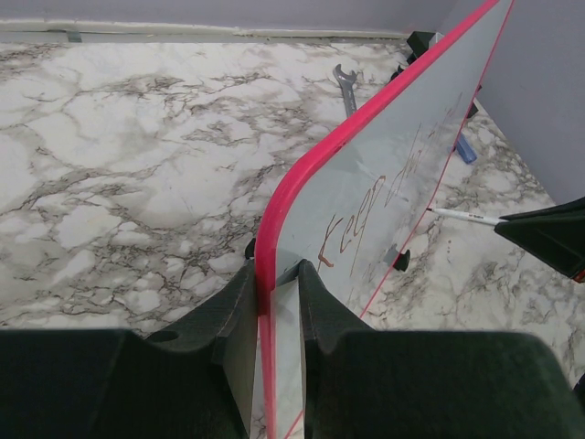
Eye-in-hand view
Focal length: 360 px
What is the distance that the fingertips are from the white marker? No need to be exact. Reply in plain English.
The gap between the jaw tips and the white marker is about 33 cm.
